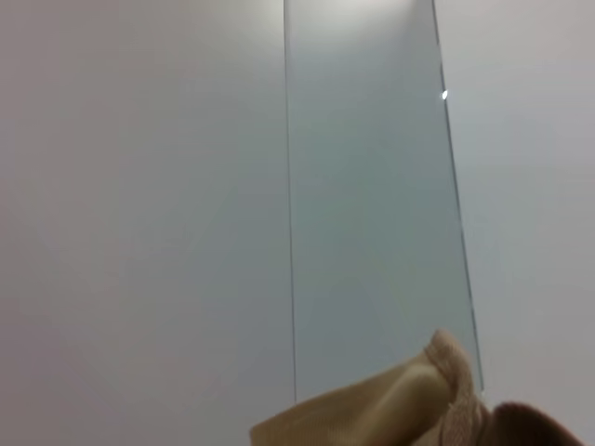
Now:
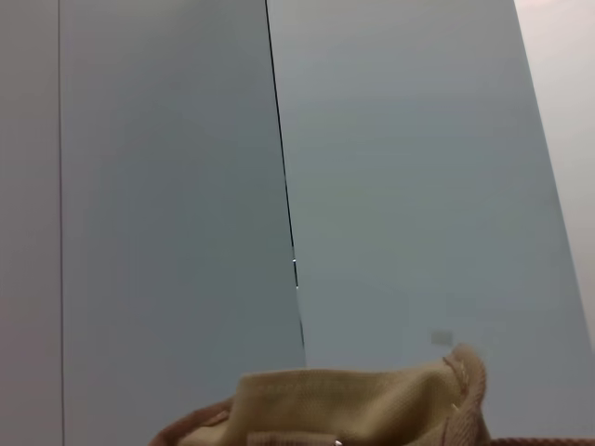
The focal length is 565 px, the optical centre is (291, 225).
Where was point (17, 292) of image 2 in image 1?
[263, 353]
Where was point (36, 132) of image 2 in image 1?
[274, 222]
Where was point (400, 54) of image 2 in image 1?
[578, 130]
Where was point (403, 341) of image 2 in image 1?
[588, 414]
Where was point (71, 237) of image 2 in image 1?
[297, 307]
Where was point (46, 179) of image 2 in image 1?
[281, 260]
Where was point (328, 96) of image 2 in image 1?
[505, 171]
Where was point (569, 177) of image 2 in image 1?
out of view
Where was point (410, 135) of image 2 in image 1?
[591, 208]
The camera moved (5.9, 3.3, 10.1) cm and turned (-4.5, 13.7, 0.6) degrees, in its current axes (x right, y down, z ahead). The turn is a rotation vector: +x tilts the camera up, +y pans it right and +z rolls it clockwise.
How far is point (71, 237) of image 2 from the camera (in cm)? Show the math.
Same point in image 1: (297, 307)
Lens distortion: small
With the camera's turn undone = (297, 307) rotated by (4.5, -13.7, -0.6) degrees = (161, 264)
Disparity in x = 161 − 71 = 90 px
Pixels from centre = 161 − 291 = -130 px
Depth = (focal length × move right − pixels from centre × move ahead) ÷ disparity = (565 × 5.9 − (-130) × 10.1) ÷ 90 = (3333.5 − (-1313)) ÷ 90 = 4646.5 ÷ 90 = 51.6 cm
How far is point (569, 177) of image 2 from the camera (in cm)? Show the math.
Same point in image 1: out of view, so can't triangulate
Estimated depth ≈ 97.5 cm
